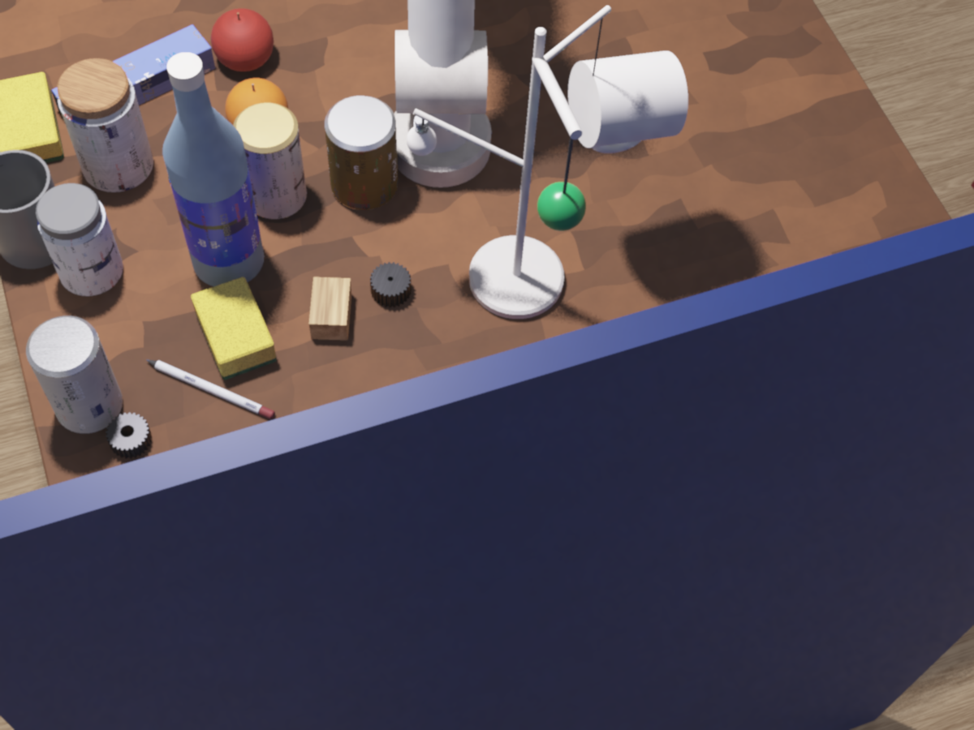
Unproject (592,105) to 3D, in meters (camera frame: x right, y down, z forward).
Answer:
(0.099, -0.243, 1.297)

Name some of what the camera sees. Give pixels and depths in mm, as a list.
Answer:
- can (75, 374): 1263 mm

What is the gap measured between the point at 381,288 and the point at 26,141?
42.6cm

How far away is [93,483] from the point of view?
27.16 inches

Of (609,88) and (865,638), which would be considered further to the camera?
(865,638)

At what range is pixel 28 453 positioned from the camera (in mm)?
2339

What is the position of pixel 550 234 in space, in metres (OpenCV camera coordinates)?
(0.069, -0.141, 1.502)

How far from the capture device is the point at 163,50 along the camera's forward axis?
1563 millimetres

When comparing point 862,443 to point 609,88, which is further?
point 609,88

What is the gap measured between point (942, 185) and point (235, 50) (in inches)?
64.28

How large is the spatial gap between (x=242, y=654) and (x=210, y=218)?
0.55 metres

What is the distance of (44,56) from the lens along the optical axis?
5.249 feet

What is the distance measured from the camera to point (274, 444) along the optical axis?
2.310 feet

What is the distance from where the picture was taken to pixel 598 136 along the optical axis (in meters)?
1.30

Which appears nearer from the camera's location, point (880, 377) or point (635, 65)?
point (880, 377)

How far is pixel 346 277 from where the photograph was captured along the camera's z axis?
146.5cm

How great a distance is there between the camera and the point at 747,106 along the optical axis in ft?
5.25

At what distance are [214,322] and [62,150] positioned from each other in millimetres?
309
